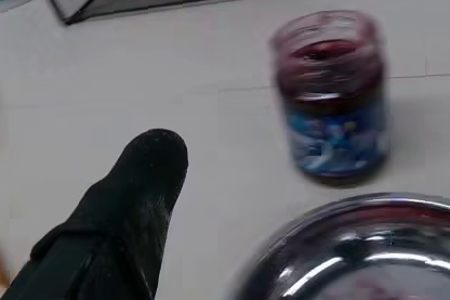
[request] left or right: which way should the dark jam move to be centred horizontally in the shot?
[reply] Left
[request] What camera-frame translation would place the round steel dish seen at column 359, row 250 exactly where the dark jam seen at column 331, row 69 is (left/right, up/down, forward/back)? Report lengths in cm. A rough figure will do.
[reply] Left: 1 cm / up: 9 cm / back: 0 cm
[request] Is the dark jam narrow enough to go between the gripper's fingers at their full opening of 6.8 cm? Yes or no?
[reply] Yes
